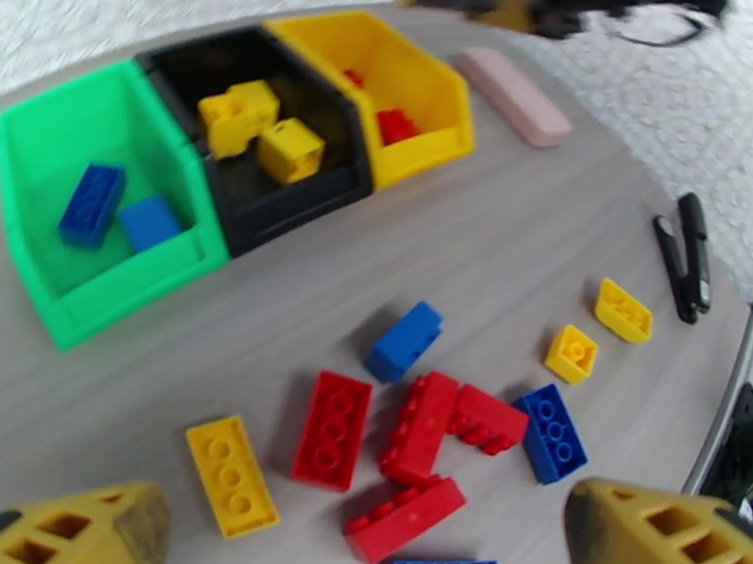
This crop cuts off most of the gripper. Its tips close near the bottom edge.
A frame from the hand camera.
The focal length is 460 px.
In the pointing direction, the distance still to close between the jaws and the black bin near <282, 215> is 221 mm.
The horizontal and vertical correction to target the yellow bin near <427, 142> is 55 mm to the right and 33 mm up.
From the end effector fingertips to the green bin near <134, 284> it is 204 mm.
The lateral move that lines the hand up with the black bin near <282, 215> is 49 mm to the left.
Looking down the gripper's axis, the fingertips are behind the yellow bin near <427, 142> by 308 mm.
